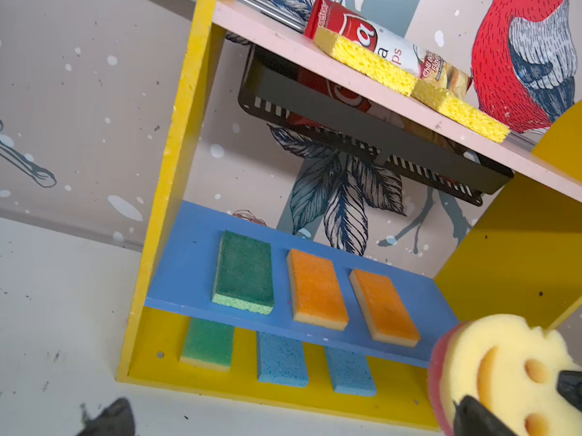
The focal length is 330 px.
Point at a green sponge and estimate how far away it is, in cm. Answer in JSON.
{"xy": [207, 343], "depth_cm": 45.9}
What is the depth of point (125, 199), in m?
0.590
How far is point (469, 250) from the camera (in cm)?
57.5
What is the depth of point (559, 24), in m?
0.529
